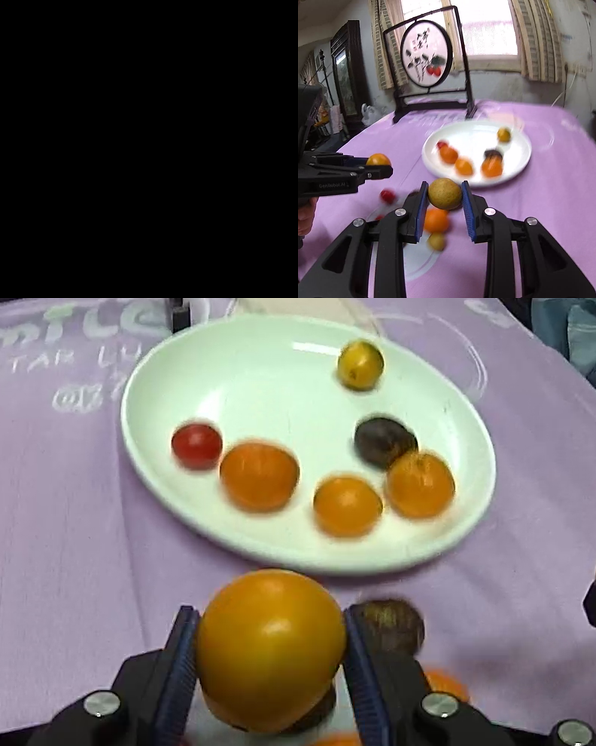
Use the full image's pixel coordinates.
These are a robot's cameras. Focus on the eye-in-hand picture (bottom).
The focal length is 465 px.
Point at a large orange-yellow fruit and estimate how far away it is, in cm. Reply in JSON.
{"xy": [268, 650], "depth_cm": 9.7}
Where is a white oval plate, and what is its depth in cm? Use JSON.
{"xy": [268, 383], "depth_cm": 35.4}
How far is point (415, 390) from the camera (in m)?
0.365
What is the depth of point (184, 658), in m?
0.101
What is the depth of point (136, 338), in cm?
37.8
